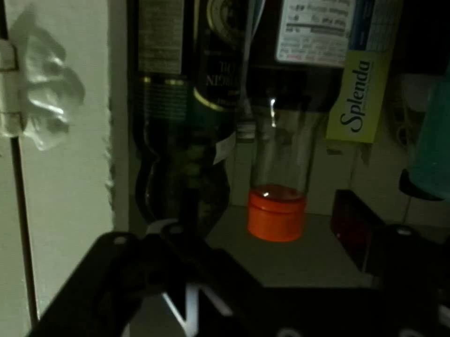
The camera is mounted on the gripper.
A gripper closing on the orange-red cap needs an opening of about 3.0 cm.
The dark oil bottle seen at (x=189, y=39) and the orange-red cap seen at (x=276, y=216) sit about 10.4 cm from each other.
In this image, the depth of the dark oil bottle seen at (x=189, y=39) is roughly 18.1 cm.
The orange-red cap sits 18.1 cm from the camera.
